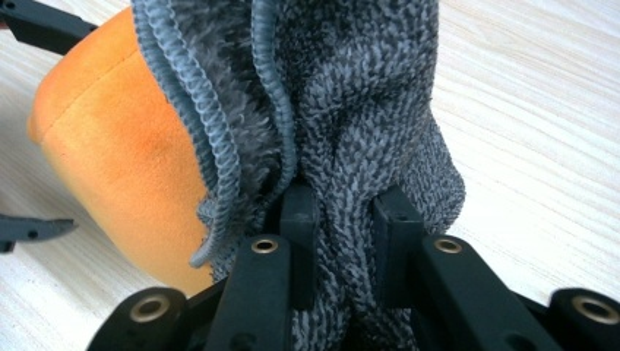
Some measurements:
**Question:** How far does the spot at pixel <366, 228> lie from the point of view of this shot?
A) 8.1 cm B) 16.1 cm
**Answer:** A

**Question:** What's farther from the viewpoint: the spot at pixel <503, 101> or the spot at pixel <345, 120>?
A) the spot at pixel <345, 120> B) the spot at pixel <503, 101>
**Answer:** B

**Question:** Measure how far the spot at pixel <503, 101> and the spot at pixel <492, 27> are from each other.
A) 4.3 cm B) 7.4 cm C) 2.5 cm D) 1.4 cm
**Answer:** B

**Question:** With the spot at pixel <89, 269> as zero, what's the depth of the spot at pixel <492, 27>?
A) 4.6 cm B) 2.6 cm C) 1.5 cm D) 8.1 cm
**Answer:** D

